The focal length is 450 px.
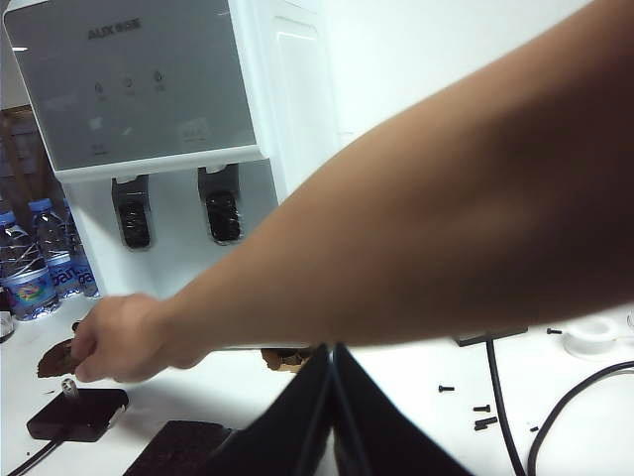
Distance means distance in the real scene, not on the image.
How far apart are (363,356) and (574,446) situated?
19.6cm

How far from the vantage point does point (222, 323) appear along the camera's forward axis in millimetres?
237

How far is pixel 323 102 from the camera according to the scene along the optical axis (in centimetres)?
55.5

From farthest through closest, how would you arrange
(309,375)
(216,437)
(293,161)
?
1. (293,161)
2. (216,437)
3. (309,375)

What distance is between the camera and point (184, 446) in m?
0.350

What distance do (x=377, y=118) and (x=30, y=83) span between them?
39.7 cm

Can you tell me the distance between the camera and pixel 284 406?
0.233 feet

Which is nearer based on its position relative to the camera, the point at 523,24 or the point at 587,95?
the point at 587,95

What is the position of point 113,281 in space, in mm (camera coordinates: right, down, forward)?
(-240, 51, 518)

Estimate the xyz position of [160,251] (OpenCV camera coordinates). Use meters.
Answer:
(-0.182, 0.016, 0.509)

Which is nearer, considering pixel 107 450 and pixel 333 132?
pixel 107 450

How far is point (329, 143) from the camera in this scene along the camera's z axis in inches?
22.43

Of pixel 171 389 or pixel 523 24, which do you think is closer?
pixel 171 389

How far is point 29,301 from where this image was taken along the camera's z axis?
2.272ft

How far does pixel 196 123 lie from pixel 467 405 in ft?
1.089

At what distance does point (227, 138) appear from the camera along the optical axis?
15.51 inches

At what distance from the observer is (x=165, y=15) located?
1.208 ft

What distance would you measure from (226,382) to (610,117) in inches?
16.28

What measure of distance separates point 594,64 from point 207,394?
418 millimetres

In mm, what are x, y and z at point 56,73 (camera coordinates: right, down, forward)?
(-241, -147, 410)

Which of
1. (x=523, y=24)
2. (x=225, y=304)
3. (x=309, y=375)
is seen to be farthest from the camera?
(x=523, y=24)

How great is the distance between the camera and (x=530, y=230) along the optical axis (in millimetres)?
139

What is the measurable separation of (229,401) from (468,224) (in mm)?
345
